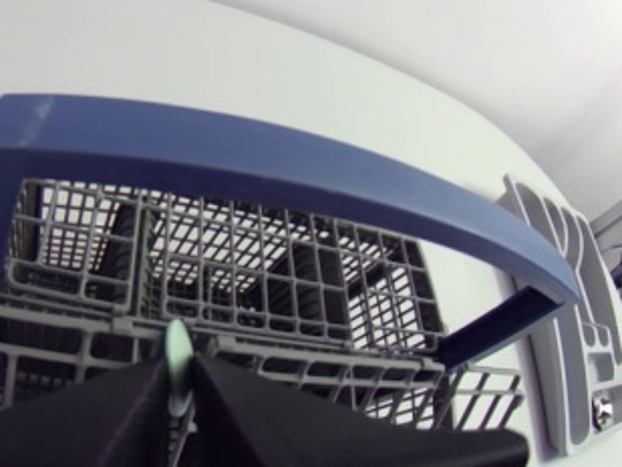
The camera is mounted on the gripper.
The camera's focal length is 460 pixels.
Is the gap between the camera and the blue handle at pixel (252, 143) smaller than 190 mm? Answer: Yes.
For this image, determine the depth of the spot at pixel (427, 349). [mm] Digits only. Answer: 229
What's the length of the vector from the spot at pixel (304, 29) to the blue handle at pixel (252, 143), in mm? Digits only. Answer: 604
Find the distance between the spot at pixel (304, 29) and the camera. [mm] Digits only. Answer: 626
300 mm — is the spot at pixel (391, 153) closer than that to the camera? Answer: No.
